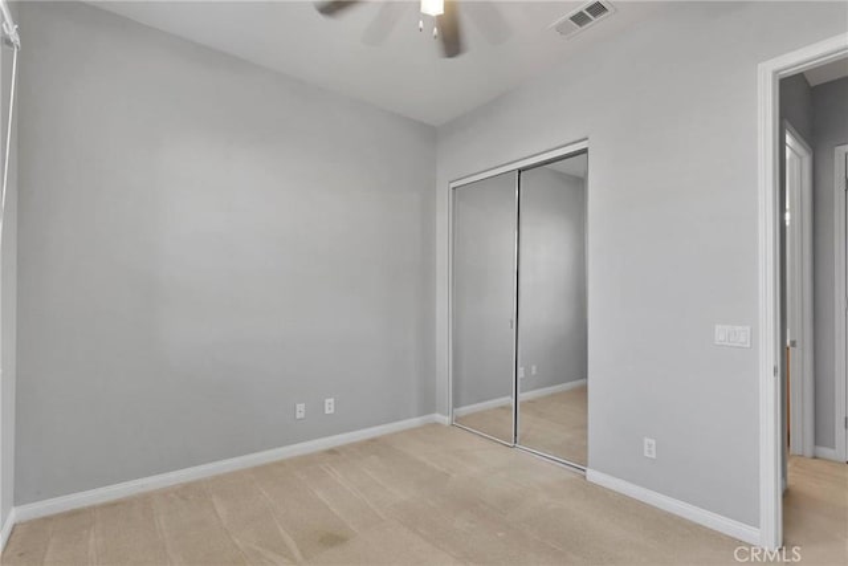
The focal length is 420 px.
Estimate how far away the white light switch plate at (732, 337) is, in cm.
221.9
